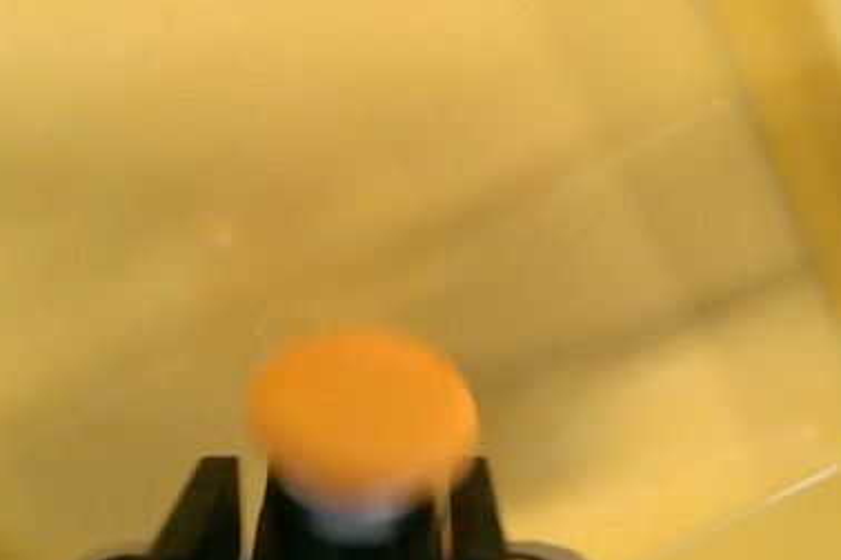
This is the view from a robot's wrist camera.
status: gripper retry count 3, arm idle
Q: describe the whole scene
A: The background is a yellow-tan surface with soft shadows and a few thin, light lines running diagonally. Near the bottom, a smooth orange top with a pale grey area below it sits between dark gripper parts. The orange part is out of focus.
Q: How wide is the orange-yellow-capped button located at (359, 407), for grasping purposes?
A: about 3.7 cm
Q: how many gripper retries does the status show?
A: The status shows 3 gripper retries.
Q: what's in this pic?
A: A blurry, rounded orange object sits between dark gripper fingers at the bottom of the frame, with a yellowish surface behind it.
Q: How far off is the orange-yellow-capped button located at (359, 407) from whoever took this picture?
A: about 14.0 cm
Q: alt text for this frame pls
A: Blurry wrist-camera view of a rounded orange object at the gripper, over a yellow surface.
